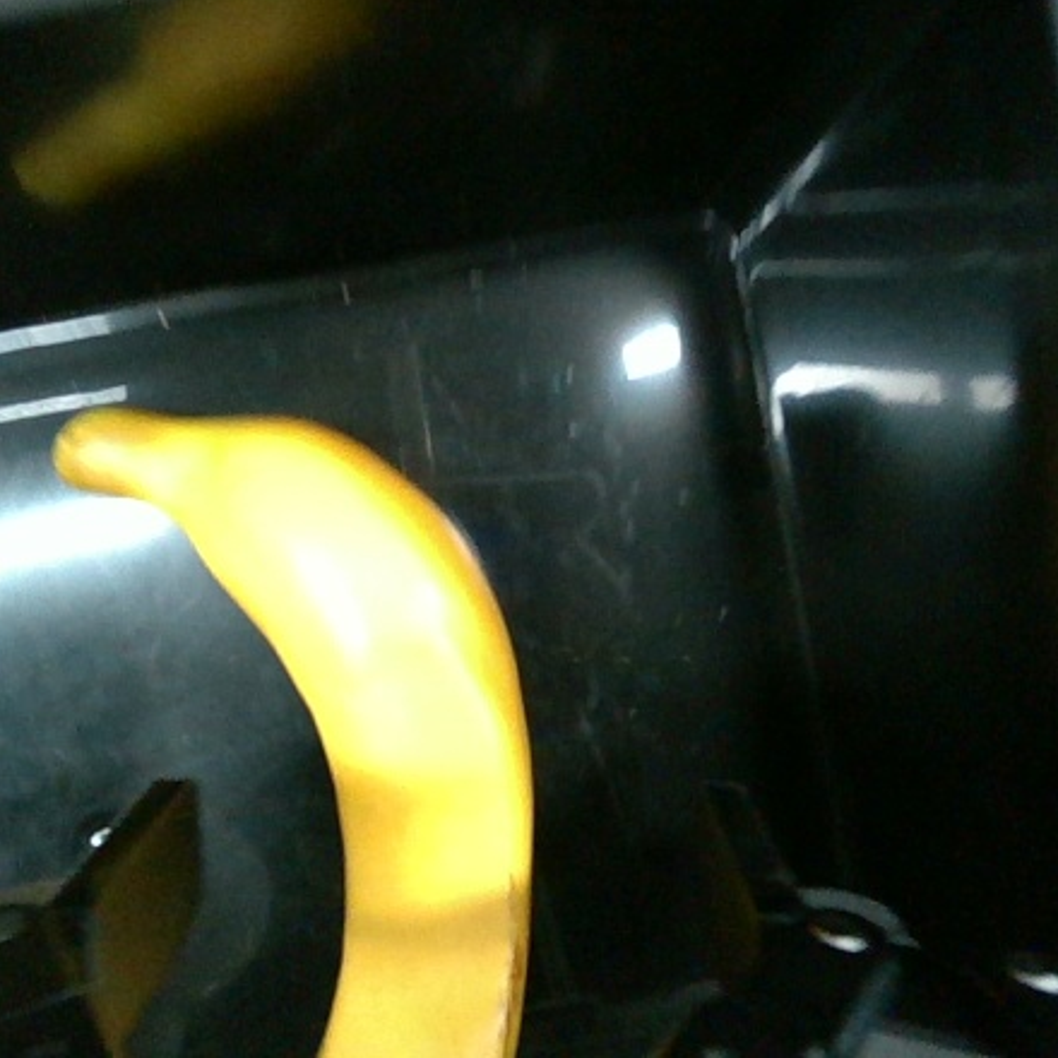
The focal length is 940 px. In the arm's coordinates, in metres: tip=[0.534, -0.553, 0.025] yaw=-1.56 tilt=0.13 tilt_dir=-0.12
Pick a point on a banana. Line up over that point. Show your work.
Banana: at (450, 869)
Where the gripper would land: (446, 843)
Gap right in the image ≈ 0.002 m
Gap up in the image ≈ 0.002 m
Image right, in the arm's axes = (cos(yaw), sin(yaw)) = (cos(-1.56), sin(-1.56)) = (0.011, -1.000)
Image up, in the arm's axes = (-sin(yaw), cos(yaw)) = (1.000, 0.011)
Move = gap right × image right + gap up × image up = 0.002 × (0.011, -1.000) + 0.002 × (1.000, 0.011) = (0.002, -0.002) m
Goal = tip + move = (0.534, -0.553) + (0.002, -0.002) = (0.536, -0.555) m
Distance to move = √(0.002² + (-0.002)²) = 0.003 m
Lined up already (within 0.02 m)? 0.003 < 0.02, so yes
